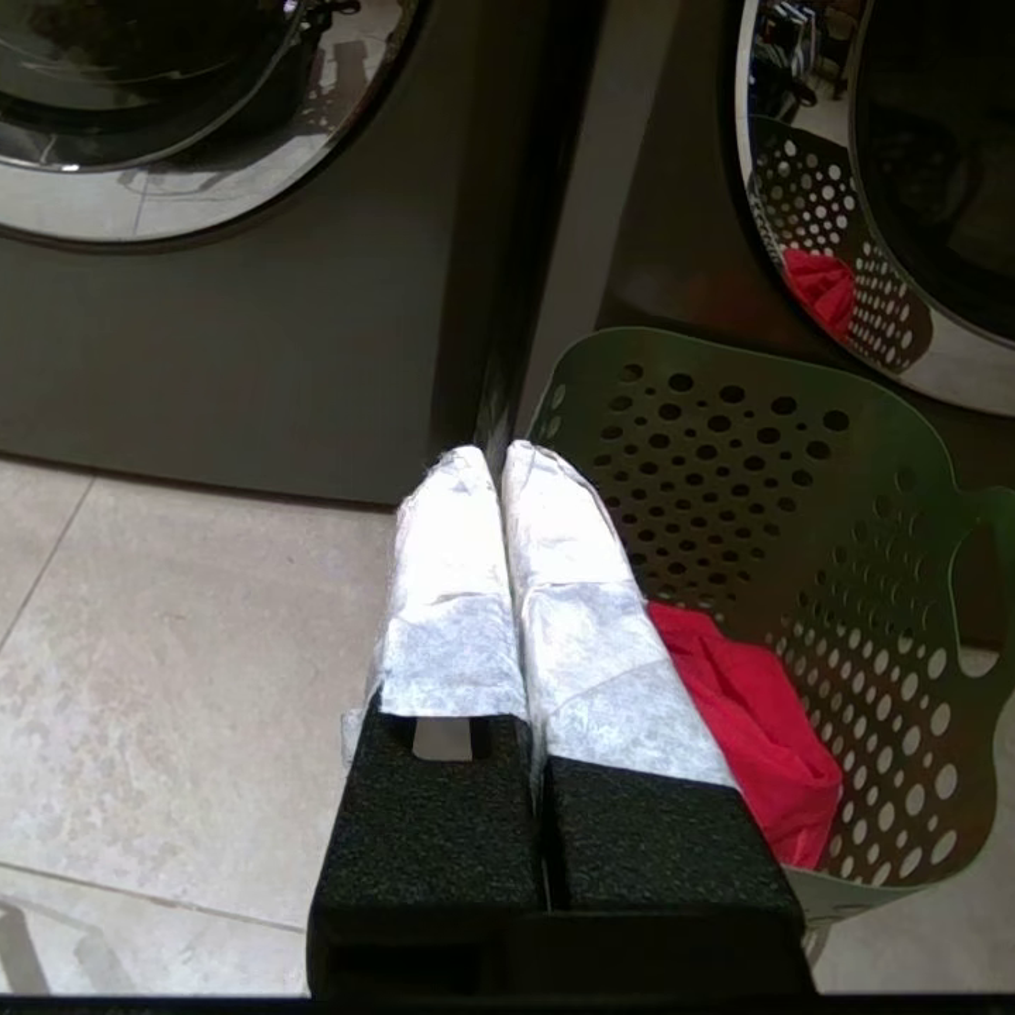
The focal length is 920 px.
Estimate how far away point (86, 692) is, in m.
0.778
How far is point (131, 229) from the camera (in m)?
0.698
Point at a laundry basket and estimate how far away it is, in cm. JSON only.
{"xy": [766, 467], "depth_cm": 72.1}
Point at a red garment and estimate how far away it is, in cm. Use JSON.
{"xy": [822, 284], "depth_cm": 61.0}
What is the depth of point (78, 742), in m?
0.750
